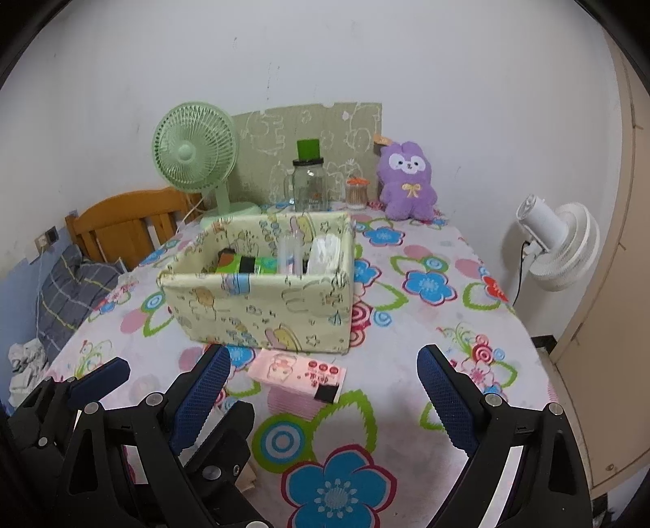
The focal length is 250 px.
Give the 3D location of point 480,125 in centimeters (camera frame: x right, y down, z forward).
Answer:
(44.1, -42.9, 50.2)

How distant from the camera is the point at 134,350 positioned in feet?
0.84

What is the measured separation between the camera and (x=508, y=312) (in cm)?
27.4

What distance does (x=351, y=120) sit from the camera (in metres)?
0.56

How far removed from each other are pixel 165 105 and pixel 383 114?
0.68m

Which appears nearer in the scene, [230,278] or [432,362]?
[432,362]

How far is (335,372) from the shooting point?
0.23 m

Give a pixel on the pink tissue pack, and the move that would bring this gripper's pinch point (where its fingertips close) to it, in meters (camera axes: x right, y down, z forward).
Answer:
(299,372), offset (-0.024, 0.053, 0.096)

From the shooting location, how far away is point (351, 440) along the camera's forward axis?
17.4cm

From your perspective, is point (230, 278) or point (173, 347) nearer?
point (230, 278)

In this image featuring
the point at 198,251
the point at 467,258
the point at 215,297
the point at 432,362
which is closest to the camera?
the point at 432,362

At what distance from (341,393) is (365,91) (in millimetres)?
667

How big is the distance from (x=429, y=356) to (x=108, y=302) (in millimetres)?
522

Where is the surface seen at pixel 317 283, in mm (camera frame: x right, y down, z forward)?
(-4, 4, 199)

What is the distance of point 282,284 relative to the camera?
0.20 metres

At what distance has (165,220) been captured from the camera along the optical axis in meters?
0.74

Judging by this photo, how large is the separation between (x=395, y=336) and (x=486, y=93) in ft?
2.34

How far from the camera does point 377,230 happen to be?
1.657 ft
